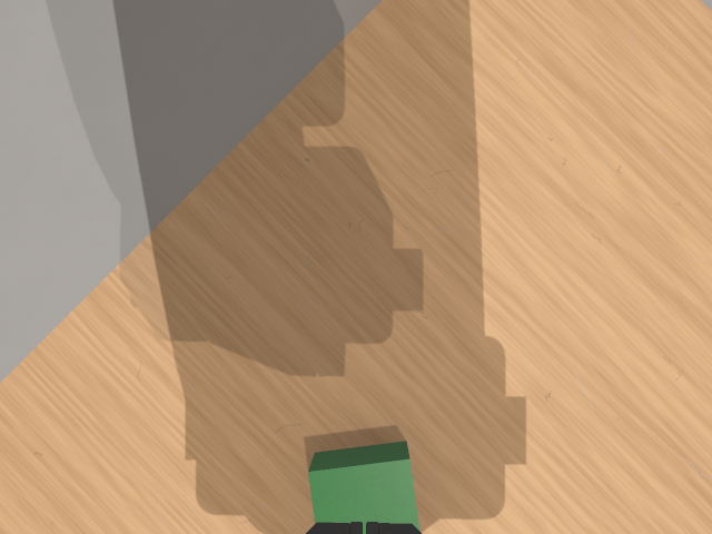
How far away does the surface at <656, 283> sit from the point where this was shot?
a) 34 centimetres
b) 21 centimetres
b) 21 centimetres
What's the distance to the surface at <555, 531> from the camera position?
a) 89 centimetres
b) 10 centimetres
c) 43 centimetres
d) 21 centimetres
d) 21 centimetres
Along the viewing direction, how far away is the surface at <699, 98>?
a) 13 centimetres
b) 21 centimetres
b) 21 centimetres
